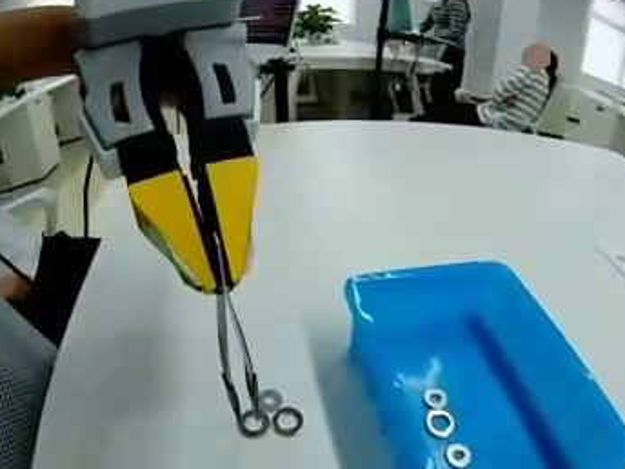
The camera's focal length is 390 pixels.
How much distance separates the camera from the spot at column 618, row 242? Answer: around 0.403 m
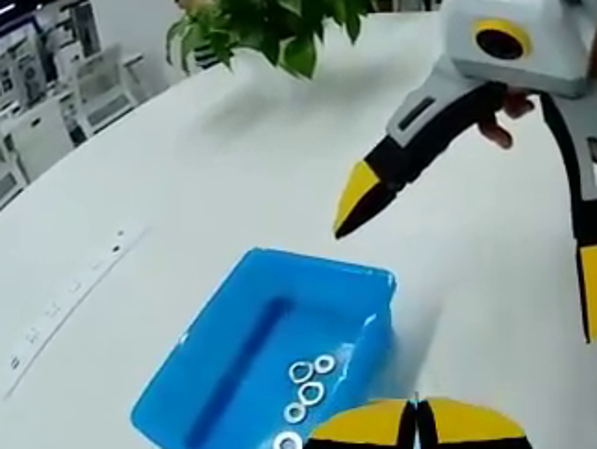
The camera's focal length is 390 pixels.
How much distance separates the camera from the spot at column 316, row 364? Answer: around 0.268 m
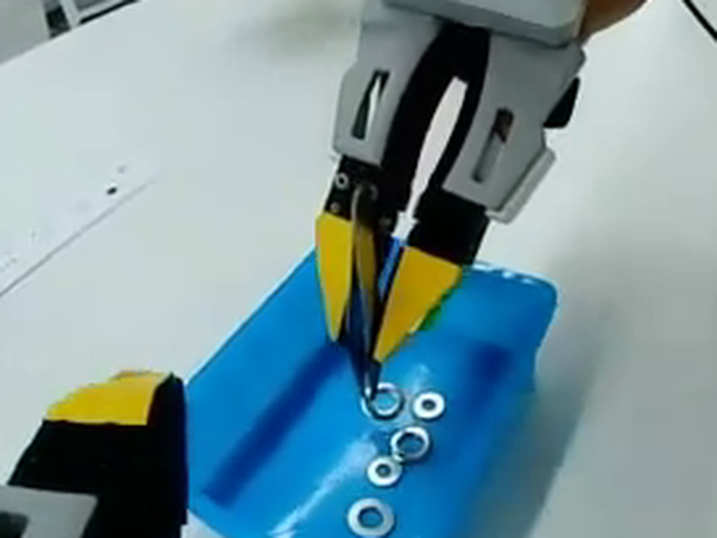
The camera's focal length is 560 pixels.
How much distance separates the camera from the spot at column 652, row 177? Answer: around 0.377 m
